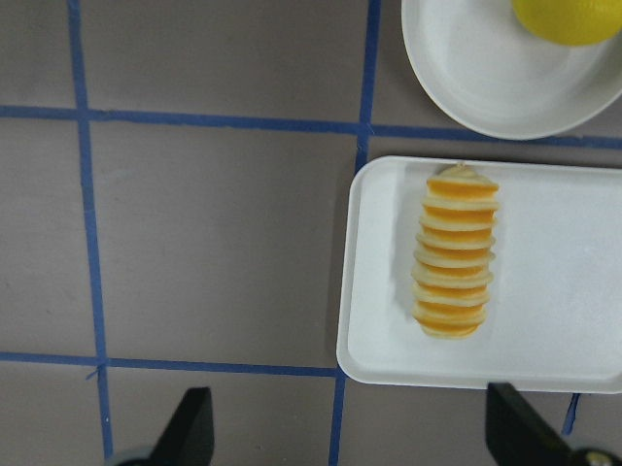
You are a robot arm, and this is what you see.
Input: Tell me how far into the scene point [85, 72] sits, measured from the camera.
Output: Roughly 340 millimetres.
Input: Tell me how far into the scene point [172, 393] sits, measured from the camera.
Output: Roughly 430 millimetres.
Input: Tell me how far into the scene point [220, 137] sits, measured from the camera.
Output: Roughly 352 millimetres.
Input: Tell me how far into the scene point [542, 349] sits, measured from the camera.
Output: Roughly 404 millimetres.
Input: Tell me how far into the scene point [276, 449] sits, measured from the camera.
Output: Roughly 452 millimetres.
